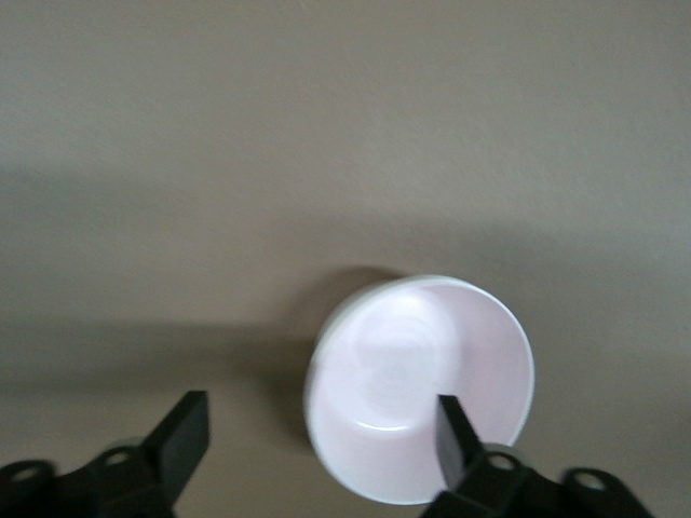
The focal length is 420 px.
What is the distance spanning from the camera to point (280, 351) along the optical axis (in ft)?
0.762

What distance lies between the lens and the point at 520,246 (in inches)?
10.12

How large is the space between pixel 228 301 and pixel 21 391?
10.9cm

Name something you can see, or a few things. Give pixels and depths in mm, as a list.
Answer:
- pink bowl (416, 368): 234 mm

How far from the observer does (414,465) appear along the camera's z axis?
0.218m

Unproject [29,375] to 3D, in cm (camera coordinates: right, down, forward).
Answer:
(-15.9, 5.5, 20.6)

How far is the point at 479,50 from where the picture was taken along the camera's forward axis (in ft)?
0.763

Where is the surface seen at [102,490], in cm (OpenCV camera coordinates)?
(-5.5, 5.1, 9.3)

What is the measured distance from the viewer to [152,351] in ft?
0.714

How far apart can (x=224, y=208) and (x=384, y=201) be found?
86mm

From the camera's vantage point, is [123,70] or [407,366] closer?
[123,70]

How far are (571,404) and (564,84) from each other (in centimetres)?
20.7

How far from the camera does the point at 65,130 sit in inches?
7.63

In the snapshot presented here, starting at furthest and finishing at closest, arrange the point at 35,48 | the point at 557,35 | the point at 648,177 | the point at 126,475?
1. the point at 648,177
2. the point at 557,35
3. the point at 35,48
4. the point at 126,475

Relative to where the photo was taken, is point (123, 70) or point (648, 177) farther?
point (648, 177)

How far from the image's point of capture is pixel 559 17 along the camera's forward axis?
9.45 inches

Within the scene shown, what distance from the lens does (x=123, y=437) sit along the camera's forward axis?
0.221 meters

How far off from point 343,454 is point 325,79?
0.190 meters
